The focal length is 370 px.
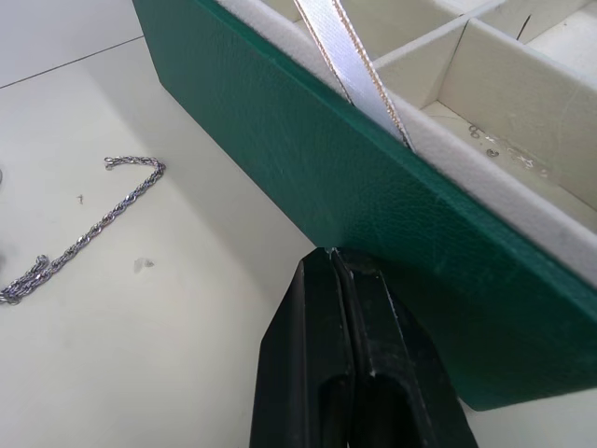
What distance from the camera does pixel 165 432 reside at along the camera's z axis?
90 millimetres

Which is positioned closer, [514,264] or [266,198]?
[514,264]

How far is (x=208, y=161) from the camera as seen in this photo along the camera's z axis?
138mm

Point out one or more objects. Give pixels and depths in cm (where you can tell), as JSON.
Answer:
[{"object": "ribbon", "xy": [355, 65], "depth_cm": 6.8}, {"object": "silver chain", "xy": [84, 233]}]

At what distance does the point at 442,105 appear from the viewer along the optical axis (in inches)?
5.90

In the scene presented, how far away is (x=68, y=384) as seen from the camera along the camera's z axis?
9.6cm

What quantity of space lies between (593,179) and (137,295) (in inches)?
5.88

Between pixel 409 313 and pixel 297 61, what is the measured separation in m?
0.057

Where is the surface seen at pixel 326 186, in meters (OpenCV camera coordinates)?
(0.007, -0.009, 0.087)

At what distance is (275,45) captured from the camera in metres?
0.081

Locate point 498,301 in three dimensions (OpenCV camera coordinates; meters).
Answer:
(0.034, 0.013, 0.062)

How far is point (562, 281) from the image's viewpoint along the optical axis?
5.3 cm

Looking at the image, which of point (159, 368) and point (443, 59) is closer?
point (159, 368)

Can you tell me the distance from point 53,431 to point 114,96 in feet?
0.413

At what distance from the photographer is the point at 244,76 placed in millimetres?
93

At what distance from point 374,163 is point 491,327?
1.44 inches

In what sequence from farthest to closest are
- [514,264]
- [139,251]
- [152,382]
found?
[139,251] > [152,382] > [514,264]

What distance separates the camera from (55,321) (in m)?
0.105
